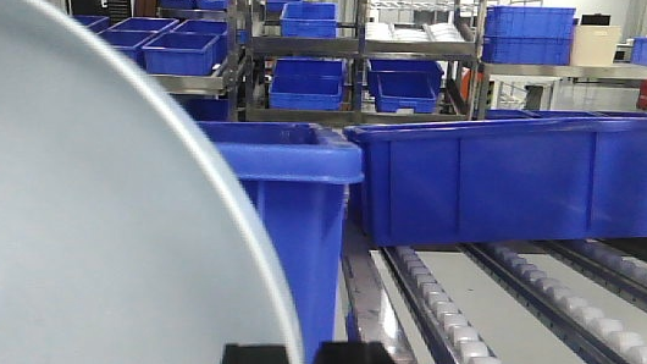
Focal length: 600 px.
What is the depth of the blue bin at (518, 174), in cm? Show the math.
Actual span ~ 17.7 cm
Opposite edges: (517, 120), (521, 238)
Span in the image = sqrt((521 - 517)**2 + (238 - 120)**2) = 118 px
Distance from the camera = focal length * actual span / span in the image = 600 * 17.7 / 118 = 90.0 cm
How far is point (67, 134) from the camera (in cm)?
12.9
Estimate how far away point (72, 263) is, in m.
0.14
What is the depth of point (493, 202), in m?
0.89
